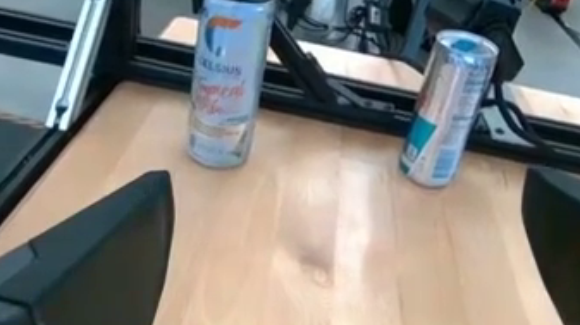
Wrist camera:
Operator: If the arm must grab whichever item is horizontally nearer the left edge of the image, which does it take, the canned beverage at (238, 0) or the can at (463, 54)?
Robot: The canned beverage
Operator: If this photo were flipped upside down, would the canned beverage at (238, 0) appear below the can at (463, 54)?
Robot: Yes
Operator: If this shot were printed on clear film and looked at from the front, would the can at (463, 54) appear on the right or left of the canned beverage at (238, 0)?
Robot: Right
